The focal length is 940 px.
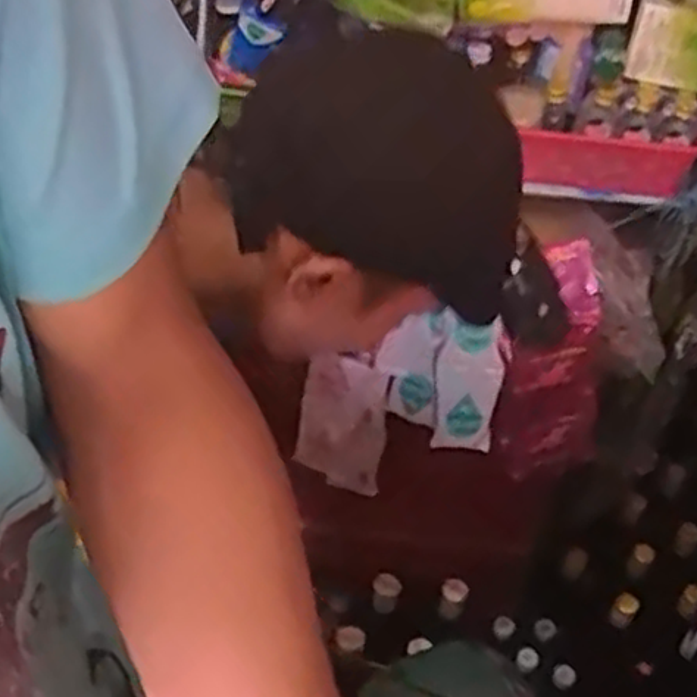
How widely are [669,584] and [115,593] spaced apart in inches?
47.37

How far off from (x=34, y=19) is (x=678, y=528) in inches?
52.13

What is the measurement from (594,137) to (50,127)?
0.683m

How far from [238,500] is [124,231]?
111 millimetres

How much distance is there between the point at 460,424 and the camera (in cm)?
100.9

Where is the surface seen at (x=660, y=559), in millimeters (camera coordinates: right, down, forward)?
(468, 316, 1391)

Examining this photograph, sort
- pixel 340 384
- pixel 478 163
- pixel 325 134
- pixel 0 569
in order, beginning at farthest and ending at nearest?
pixel 340 384
pixel 325 134
pixel 478 163
pixel 0 569

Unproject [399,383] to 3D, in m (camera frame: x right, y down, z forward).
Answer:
(0.056, 0.038, 1.031)

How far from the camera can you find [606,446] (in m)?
1.216

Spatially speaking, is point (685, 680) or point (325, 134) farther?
point (685, 680)

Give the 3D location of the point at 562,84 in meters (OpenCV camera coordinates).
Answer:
(0.193, -0.237, 0.857)

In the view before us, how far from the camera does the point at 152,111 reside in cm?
32.4

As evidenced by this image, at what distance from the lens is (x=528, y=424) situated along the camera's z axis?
998 millimetres

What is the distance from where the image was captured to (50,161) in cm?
28.6

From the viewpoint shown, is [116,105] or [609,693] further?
[609,693]

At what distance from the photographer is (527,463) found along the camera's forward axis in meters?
1.116

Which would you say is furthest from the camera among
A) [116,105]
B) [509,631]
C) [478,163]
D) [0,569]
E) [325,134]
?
[509,631]

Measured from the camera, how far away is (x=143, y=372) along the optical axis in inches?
14.07

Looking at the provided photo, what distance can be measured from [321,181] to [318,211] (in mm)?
25

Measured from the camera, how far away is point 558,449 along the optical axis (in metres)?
1.088

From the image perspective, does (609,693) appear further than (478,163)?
Yes

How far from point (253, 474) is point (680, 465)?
4.279 feet

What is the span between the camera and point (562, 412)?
0.995 meters
